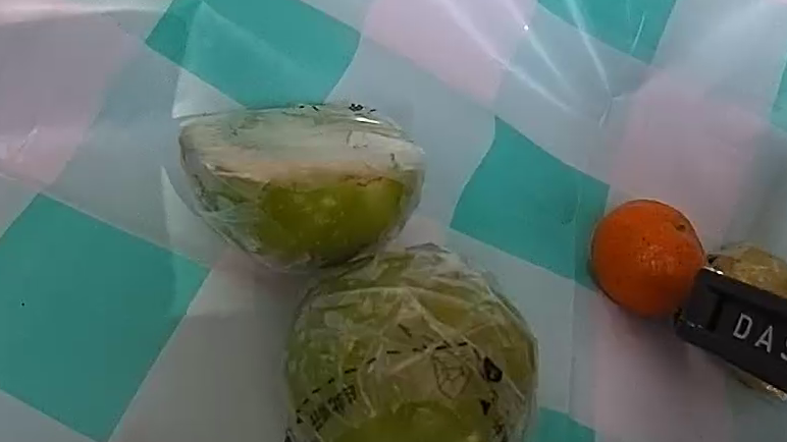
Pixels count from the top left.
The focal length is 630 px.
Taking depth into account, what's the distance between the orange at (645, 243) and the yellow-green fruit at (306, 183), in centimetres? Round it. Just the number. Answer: 11
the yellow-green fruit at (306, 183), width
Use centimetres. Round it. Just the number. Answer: 6
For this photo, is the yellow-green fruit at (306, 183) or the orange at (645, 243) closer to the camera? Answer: yellow-green fruit
